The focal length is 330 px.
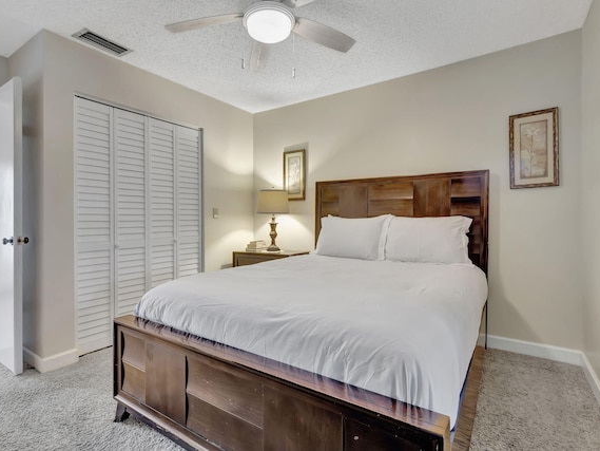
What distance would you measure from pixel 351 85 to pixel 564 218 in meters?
2.25

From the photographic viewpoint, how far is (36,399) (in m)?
2.03

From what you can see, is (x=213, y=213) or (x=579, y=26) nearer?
(x=579, y=26)

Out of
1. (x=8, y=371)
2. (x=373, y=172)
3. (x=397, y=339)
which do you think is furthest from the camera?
(x=373, y=172)

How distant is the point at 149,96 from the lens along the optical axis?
316cm

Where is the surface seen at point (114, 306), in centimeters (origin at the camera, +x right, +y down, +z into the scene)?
(-167, 73, 293)

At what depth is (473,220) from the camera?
2926 mm

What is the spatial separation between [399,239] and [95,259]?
2.59 metres

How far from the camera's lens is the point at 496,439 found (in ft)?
5.64

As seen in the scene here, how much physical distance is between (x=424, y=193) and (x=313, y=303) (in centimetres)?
213

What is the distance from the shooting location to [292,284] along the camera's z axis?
5.94 ft

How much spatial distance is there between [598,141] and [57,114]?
3735 mm

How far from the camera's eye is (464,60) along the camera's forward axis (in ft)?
9.85

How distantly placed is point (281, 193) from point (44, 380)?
2670mm

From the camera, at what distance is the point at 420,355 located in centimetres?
108

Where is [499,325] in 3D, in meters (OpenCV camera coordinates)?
(1.70, 0.86, 2.88)

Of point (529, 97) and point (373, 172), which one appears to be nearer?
point (529, 97)

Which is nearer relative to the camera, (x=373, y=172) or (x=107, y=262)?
(x=107, y=262)

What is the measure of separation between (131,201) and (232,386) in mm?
2298

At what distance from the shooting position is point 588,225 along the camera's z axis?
2330 millimetres

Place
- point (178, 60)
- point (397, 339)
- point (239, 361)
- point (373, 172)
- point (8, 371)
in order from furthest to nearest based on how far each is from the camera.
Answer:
1. point (373, 172)
2. point (178, 60)
3. point (8, 371)
4. point (239, 361)
5. point (397, 339)

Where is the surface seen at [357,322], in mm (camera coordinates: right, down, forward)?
(214, 361, 1235)

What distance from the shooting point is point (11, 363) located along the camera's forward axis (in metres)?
2.37
